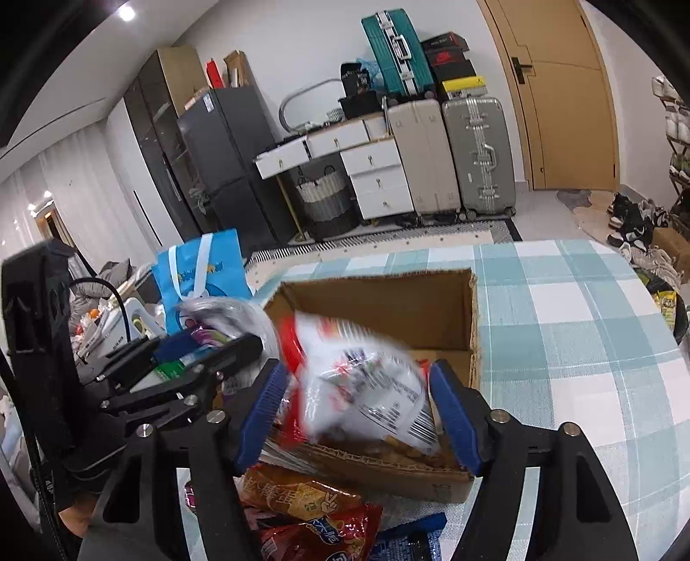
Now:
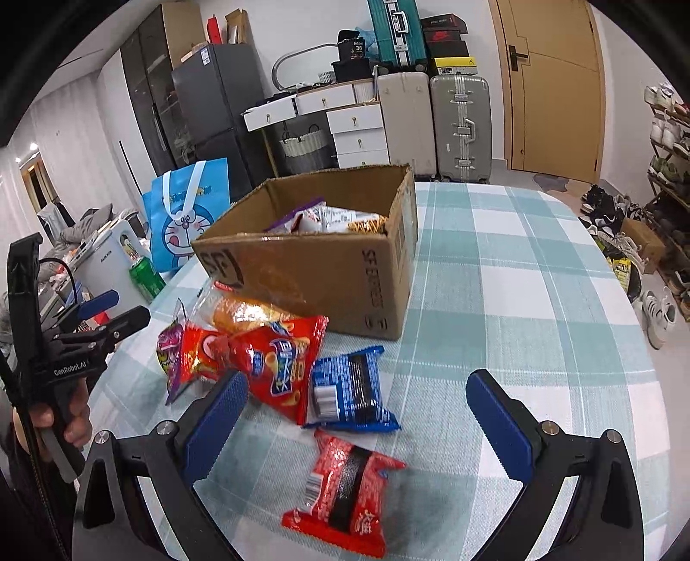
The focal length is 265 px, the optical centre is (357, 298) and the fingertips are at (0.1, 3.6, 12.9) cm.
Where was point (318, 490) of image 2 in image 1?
out of view
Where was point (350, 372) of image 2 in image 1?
[411, 559]
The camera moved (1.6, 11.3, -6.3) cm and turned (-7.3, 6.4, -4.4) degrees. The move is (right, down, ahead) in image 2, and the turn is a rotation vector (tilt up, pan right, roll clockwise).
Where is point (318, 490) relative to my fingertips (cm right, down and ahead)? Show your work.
In image 1: out of view, so can't triangulate
Depth by eye ≈ 13.9 cm
Right of the camera ≈ -2.5 cm
Down from the camera ≈ 12.6 cm
Offset = (right, down, depth) - fingertips = (-2.5, 12.6, 13.9) - (0.1, 3.6, 12.9) = (-2.6, 9.0, 1.0) cm
Between the fingers? no
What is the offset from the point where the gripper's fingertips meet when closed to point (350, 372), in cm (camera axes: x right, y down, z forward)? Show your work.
In image 1: (411, 559)
Lens distortion: too large to triangulate
Depth by eye ≈ 20.3 cm
Right of the camera = (x - centre x) * depth / focal length = (350 - 357) * 20.3 / 265 = -0.5 cm
Down from the camera = (y - centre y) * depth / focal length = (372 - 298) * 20.3 / 265 = 5.7 cm
Offset = (right, down, depth) - fingertips = (-0.5, 5.7, 20.3) - (0.1, 3.6, 12.9) = (-0.6, 2.1, 7.4) cm
Between the fingers? no
